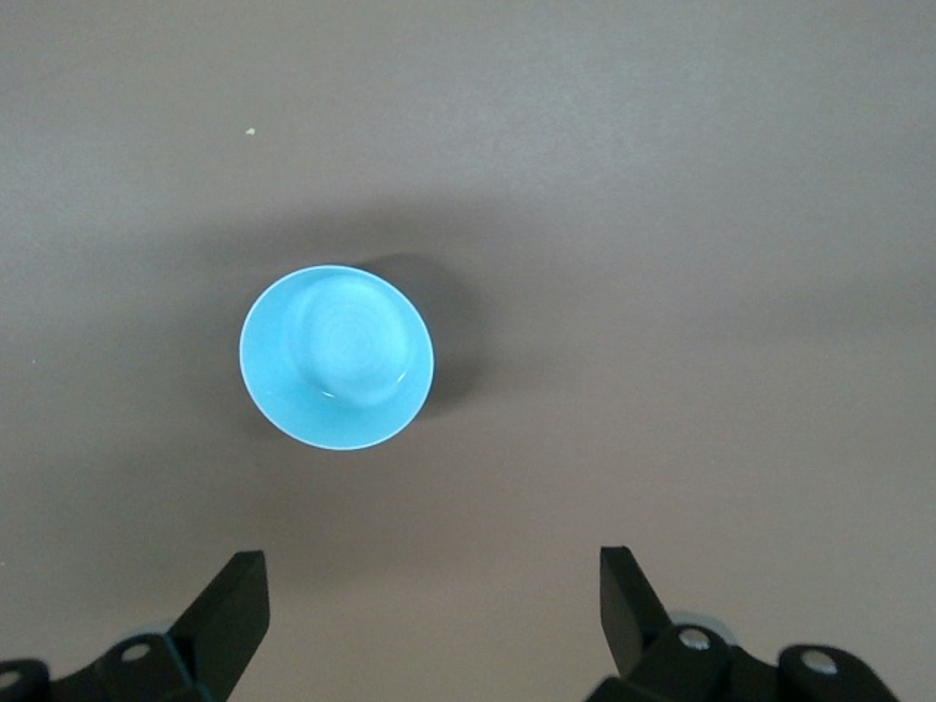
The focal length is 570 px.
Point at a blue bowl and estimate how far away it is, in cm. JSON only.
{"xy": [337, 344], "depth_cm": 39.2}
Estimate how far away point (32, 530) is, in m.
0.440
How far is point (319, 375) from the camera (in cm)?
39.7
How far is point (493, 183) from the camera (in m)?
0.364
